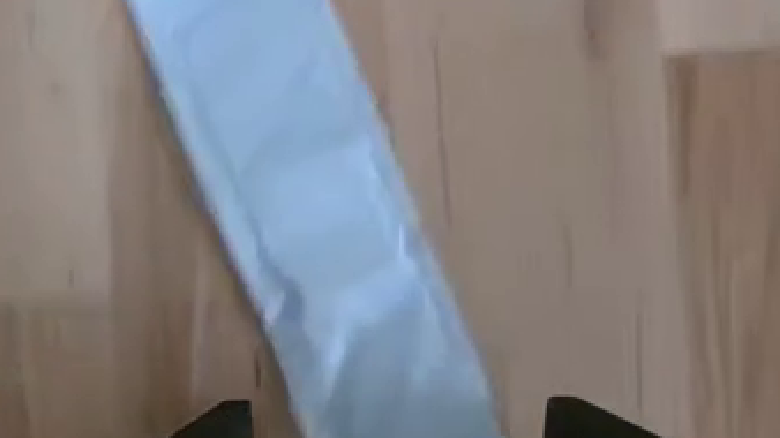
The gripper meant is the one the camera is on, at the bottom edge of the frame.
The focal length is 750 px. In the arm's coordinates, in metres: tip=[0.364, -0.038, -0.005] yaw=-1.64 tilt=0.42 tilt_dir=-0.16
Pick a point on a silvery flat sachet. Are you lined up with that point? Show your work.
Silvery flat sachet: pixel (315, 333)
Going straight down, the gripper lands at: (407, 419)
Error right in the image ≈ -0.015 m
Error up in the image ≈ 0.013 m
Image right, in the arm's axes = (cos(yaw), sin(yaw)) = (cos(-1.64), sin(-1.64)) = (-0.069, -0.998)
Image up, in the arm's axes = (-sin(yaw), cos(yaw)) = (0.998, -0.069)
Move = error right · image right + error up · image up = -0.015 · (-0.069, -0.998) + 0.013 · (0.998, -0.069) = (0.014, 0.014) m
New position = tip + move = (0.364, -0.038) + (0.014, 0.014) = (0.378, -0.024) m
Distance to move = √(0.014² + 0.014²) = 0.01980 m
Lined up (within 0.02 m)? 0.01980 < 0.02, so yes
